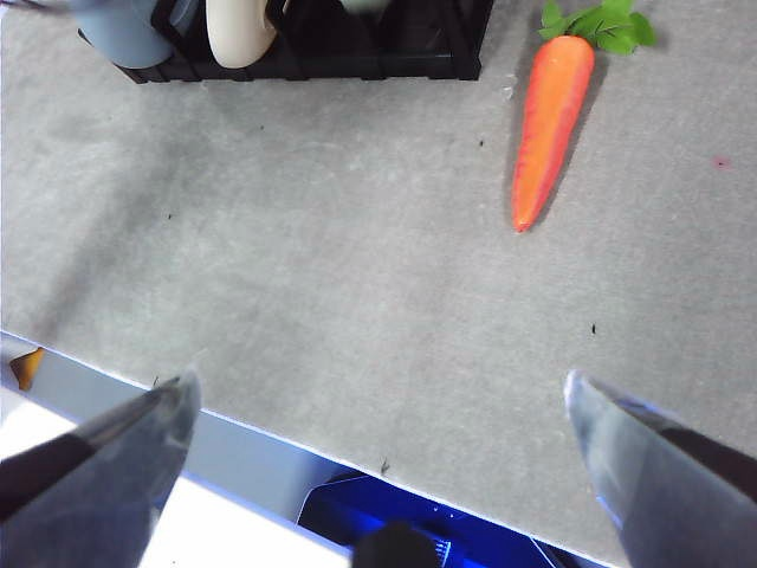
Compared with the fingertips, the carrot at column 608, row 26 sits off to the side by 15.4 cm right.
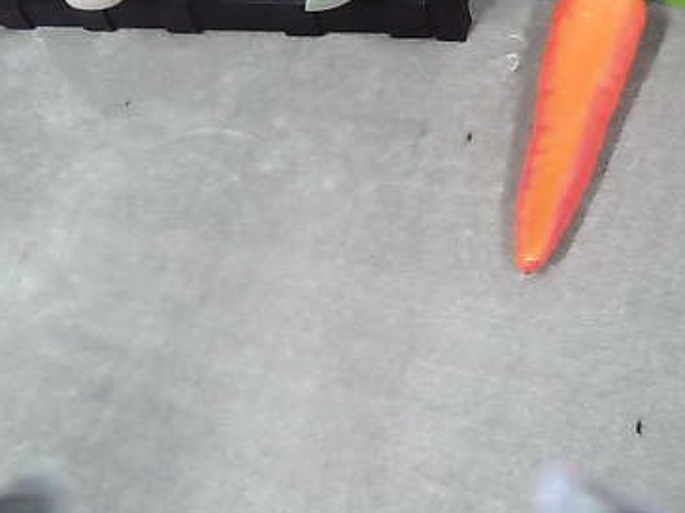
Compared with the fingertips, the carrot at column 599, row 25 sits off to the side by 12.9 cm right.
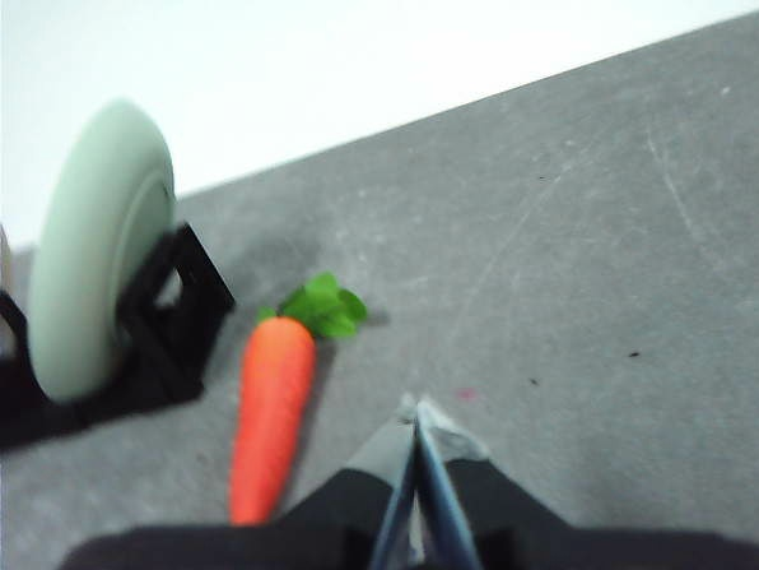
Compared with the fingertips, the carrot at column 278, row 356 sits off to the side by 8.1 cm left.
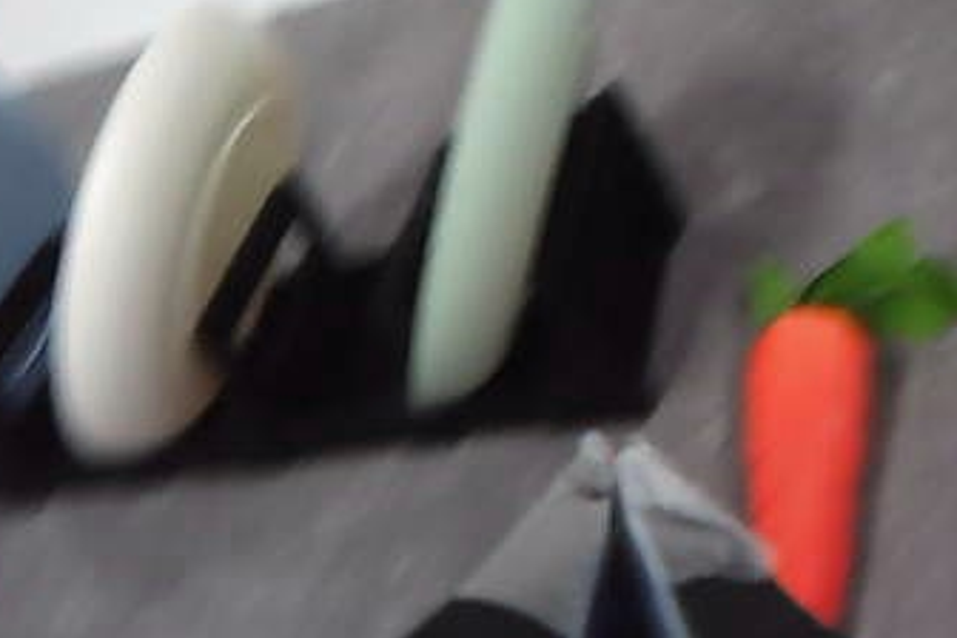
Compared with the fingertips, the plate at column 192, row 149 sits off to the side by 15.1 cm left.
